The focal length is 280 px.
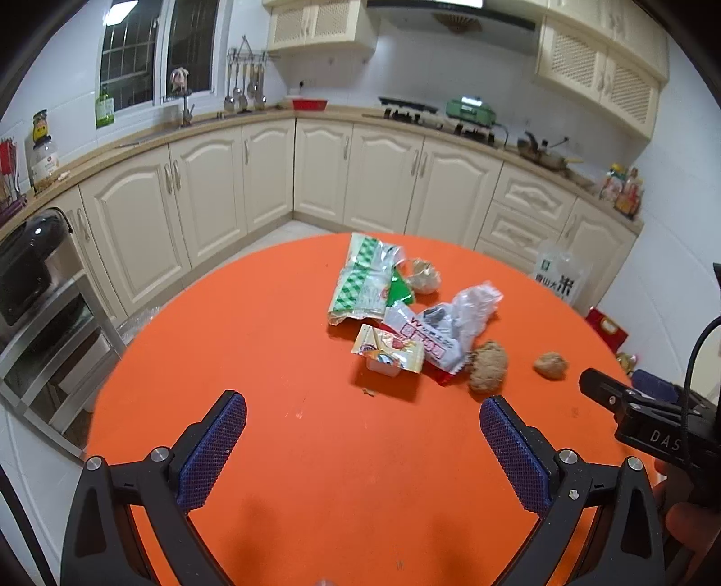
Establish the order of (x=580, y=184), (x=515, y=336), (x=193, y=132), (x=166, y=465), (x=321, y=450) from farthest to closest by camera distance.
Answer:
(x=580, y=184) → (x=193, y=132) → (x=515, y=336) → (x=321, y=450) → (x=166, y=465)

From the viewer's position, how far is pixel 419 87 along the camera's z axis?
1520 millimetres

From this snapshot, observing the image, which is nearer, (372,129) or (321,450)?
(321,450)

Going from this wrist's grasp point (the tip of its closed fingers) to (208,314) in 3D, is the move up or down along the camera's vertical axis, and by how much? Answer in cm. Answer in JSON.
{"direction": "up", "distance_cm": 4.1}

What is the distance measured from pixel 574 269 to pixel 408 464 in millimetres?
1598

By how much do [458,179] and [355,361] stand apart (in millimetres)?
1477

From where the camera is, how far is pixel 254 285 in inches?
12.87

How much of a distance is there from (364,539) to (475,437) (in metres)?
0.12

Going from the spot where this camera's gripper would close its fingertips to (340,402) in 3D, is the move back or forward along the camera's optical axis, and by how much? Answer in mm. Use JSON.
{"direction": "forward", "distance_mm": 101}

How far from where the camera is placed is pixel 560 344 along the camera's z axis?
12.38 inches

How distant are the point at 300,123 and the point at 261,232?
0.80 meters

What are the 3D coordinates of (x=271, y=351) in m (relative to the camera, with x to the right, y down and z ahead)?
(-0.088, 0.030, 0.261)

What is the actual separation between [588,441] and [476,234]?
151.8cm

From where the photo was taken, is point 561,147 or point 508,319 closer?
point 508,319

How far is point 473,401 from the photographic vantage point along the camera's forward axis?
243 millimetres

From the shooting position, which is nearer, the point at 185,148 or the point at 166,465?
the point at 166,465

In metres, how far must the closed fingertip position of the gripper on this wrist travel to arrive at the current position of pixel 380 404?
0.11

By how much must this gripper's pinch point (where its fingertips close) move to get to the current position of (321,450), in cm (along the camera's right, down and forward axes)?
(-3.2, 6.4, 6.9)

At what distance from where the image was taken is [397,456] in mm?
201

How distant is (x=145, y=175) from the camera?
2.781 ft

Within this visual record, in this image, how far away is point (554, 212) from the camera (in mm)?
1225

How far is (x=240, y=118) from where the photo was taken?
114.8 cm

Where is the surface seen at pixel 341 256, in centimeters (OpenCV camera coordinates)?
(-3.2, -8.8, 39.2)

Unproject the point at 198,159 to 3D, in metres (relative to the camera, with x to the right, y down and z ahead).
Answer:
(-0.813, -0.785, 1.070)

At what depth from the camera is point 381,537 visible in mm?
156

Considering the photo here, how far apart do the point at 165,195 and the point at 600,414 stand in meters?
1.58

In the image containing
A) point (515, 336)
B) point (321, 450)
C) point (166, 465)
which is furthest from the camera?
point (515, 336)
